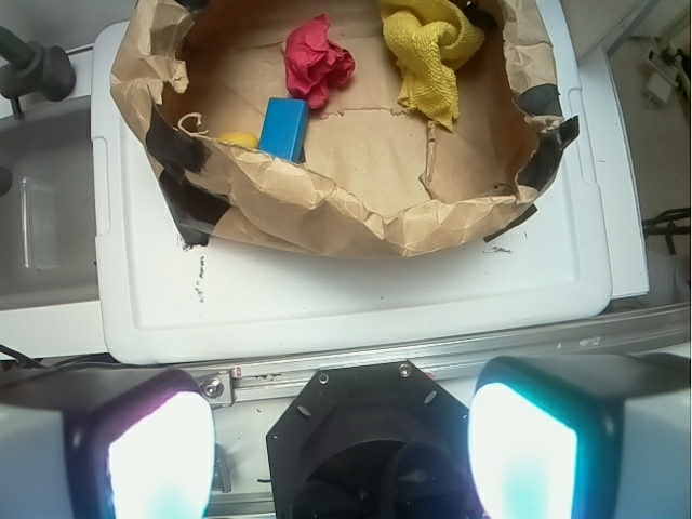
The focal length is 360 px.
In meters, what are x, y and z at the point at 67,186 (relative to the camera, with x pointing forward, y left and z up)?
(0.312, 0.240, 0.072)

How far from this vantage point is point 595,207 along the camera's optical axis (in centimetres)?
27.6

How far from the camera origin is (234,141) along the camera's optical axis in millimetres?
267

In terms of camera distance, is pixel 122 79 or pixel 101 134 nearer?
pixel 122 79

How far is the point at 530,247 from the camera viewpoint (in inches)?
10.98

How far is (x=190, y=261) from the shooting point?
0.286m

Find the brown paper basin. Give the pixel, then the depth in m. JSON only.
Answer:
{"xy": [325, 211], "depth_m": 0.171}

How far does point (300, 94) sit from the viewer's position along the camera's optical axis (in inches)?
10.77

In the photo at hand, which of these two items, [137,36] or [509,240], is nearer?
[137,36]

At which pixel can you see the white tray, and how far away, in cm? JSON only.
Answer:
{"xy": [357, 297], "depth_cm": 28.0}

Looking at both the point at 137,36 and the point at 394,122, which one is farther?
the point at 394,122

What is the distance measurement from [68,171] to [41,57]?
4.00 inches

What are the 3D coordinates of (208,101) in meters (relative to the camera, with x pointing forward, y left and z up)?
(0.289, 0.100, 0.135)

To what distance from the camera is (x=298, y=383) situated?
0.275m

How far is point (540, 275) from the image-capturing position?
27.8 centimetres

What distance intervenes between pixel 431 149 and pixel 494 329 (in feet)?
0.496

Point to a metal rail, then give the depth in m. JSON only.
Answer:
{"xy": [454, 350], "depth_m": 0.276}

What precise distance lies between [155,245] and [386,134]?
8.23 inches

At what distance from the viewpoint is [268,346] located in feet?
0.917

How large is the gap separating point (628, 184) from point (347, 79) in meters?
0.251
